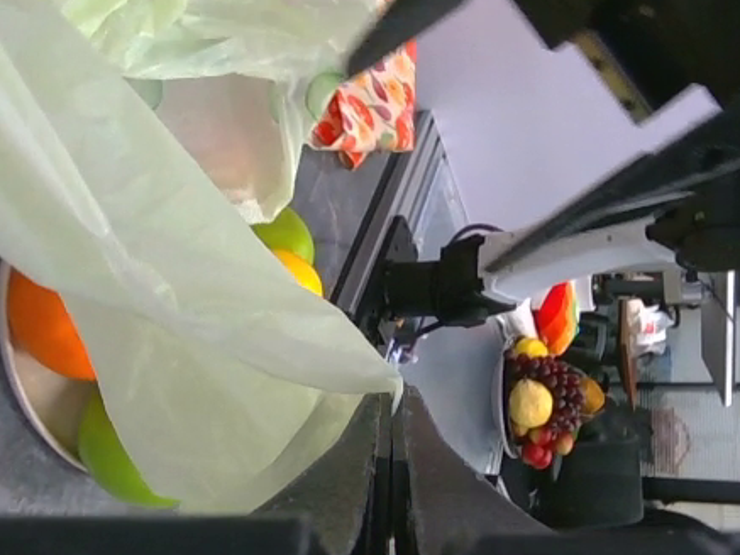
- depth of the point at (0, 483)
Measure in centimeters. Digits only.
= 33.4
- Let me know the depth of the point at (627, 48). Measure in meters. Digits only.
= 0.248
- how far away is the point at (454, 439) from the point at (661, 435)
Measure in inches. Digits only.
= 151.4
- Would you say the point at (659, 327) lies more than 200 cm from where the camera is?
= Yes
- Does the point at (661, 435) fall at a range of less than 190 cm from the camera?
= No
